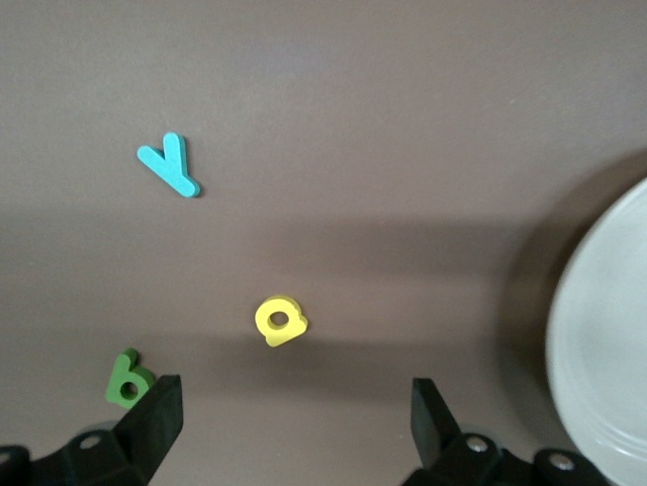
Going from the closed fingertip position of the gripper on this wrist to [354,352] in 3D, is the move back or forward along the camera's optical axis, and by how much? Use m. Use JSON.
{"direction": "forward", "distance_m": 0.060}

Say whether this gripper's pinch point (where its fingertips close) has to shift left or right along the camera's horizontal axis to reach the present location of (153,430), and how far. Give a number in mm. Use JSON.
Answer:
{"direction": "left", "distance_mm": 45}

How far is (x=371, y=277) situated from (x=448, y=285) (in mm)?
42

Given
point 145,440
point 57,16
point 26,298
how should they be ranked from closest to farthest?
point 145,440 < point 57,16 < point 26,298

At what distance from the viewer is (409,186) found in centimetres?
20.6

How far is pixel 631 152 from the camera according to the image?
7.81 inches

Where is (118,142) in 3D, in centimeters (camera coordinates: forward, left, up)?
(20.6, 11.0, 5.4)

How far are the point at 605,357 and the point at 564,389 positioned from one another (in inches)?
1.30

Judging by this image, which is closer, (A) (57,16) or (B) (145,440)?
(B) (145,440)

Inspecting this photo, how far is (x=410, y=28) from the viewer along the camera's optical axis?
0.628ft

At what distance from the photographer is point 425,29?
0.628 feet

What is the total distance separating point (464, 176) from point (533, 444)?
0.540 ft

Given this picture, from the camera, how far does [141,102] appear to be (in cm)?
20.2

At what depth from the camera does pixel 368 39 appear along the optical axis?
19.3 cm

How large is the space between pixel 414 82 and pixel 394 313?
12.2 centimetres

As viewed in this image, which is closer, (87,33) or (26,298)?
(87,33)

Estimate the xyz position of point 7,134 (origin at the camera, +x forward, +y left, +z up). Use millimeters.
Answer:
(207, 170, 59)

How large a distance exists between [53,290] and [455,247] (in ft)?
0.748

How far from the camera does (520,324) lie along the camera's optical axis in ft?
0.711

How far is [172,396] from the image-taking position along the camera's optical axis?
14.1 centimetres

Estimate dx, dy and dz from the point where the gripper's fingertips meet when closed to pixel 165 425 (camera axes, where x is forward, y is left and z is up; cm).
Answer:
(-3.0, 4.5, -0.3)

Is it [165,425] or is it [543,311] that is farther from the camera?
[543,311]

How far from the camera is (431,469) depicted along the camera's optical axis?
0.092 m

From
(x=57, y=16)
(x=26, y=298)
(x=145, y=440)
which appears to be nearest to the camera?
(x=145, y=440)

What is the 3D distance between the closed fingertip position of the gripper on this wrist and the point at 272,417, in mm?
84

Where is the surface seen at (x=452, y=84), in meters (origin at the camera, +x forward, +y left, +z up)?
(0.196, -0.063, 0.080)

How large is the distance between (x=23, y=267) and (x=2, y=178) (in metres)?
0.050
